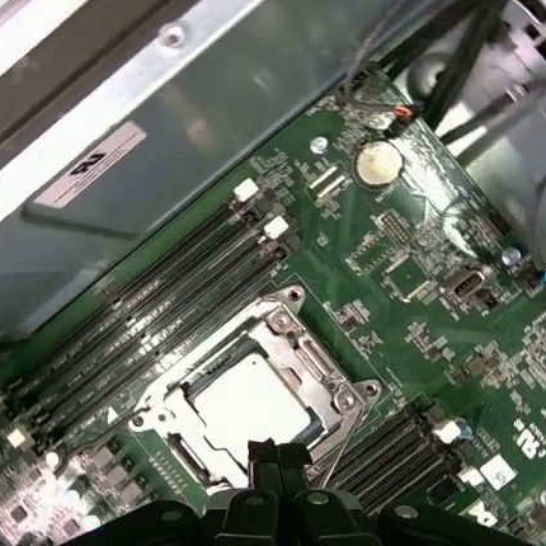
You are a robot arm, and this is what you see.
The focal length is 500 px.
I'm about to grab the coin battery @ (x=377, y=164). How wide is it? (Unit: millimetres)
20 mm
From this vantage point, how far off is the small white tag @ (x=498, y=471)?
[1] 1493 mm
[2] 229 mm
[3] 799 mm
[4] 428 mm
[2]
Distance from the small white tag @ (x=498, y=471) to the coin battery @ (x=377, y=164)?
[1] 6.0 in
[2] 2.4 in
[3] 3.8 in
[1]
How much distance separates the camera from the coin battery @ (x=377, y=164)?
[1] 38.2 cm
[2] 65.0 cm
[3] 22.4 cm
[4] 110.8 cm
[3]
